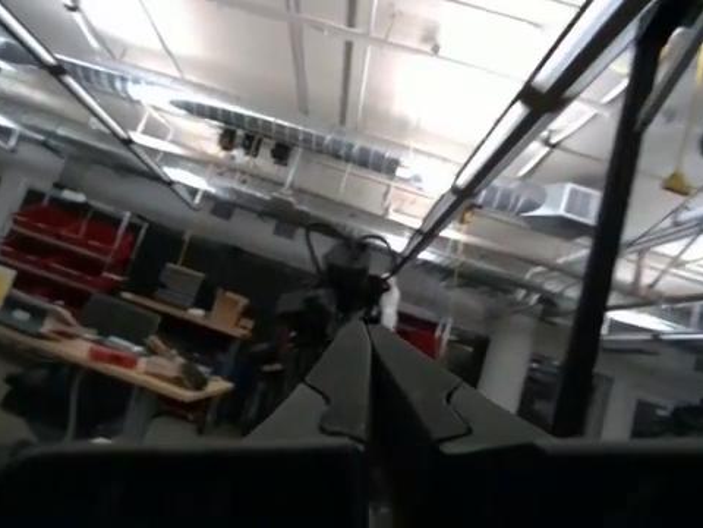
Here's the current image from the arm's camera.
Question: Depth estimate for point [202, 185], please.
Answer: 463 centimeters

Question: Need depth of point [223, 172] from the camera.
Answer: 457 centimeters

Question: Out of point [267, 214] and point [104, 434], which is closer in?
Answer: point [104, 434]

Question: What distance is point [246, 172] from the camera at?
Answer: 449 centimeters

Question: Could you estimate how far point [659, 363] is from the camera?
Answer: 500 centimeters

Question: Checking: how far is point [510, 275] from my camera right now?
Answer: 504 centimeters

